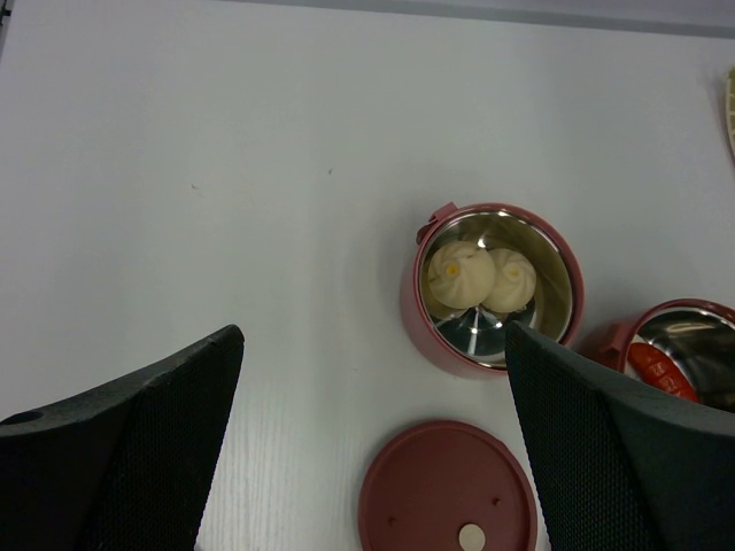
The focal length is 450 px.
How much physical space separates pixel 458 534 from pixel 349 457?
4.19 inches

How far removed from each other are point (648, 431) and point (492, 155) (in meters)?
0.437

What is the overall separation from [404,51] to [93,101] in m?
0.326

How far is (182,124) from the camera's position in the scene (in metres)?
0.442

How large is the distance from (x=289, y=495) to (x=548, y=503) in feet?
0.979

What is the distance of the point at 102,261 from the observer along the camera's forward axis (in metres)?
0.397

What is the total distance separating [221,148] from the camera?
1.442 feet

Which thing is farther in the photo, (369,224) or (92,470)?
(369,224)

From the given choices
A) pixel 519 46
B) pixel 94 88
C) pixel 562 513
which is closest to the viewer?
pixel 562 513

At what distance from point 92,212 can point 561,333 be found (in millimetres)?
425

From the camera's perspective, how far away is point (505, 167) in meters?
0.469

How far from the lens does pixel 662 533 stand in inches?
2.74

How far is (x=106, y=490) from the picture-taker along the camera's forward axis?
0.246ft

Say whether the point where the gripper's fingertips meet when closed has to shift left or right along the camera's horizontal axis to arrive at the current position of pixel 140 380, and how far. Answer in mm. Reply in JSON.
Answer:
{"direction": "left", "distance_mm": 48}

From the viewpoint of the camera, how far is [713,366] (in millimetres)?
372

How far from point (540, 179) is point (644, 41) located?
25.2cm

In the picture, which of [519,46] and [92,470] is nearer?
[92,470]

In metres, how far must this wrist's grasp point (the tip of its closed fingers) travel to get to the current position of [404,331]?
0.263

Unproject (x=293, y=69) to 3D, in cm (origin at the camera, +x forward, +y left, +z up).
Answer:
(47.5, 8.5, 22.0)

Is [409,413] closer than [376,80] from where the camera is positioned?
Yes

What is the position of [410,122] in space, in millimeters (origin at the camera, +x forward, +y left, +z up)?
(472, -39, 163)

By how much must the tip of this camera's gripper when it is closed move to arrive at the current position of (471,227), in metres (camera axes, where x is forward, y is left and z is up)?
(0.240, -0.086, 0.061)

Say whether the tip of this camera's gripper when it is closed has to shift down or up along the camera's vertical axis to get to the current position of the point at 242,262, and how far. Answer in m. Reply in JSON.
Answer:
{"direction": "up", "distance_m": 0.032}

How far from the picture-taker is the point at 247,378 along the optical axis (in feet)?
1.255

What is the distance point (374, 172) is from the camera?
1.478ft

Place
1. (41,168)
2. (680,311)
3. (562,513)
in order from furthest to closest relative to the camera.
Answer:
1. (41,168)
2. (680,311)
3. (562,513)

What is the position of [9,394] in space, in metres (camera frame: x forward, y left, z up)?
(0.359, 0.294, -0.095)
